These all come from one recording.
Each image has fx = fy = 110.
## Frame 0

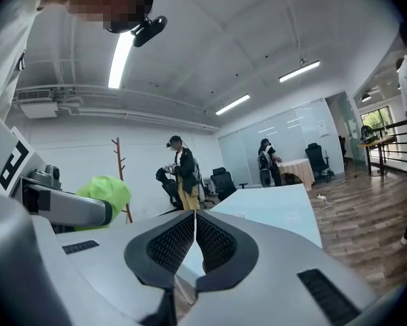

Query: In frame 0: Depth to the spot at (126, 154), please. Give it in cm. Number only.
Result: 224
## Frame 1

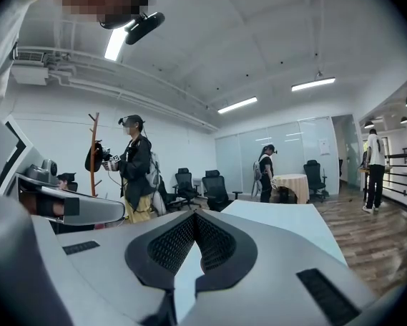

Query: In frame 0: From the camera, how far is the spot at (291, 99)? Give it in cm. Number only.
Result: 251
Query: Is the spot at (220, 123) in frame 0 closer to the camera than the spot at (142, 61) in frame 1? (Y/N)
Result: N
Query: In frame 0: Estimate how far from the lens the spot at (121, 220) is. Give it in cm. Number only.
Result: 190
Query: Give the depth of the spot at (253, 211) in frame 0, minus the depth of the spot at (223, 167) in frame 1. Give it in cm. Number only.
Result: -335
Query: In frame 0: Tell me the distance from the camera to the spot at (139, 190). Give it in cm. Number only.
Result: 234
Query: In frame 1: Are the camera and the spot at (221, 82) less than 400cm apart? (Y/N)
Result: Y
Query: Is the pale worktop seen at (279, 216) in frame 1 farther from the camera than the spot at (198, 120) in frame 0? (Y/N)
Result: N
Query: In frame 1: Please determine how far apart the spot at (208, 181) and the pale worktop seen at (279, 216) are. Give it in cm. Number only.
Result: 158
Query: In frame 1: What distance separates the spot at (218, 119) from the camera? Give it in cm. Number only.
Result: 423
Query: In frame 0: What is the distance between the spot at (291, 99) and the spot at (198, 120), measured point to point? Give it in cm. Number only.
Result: 325
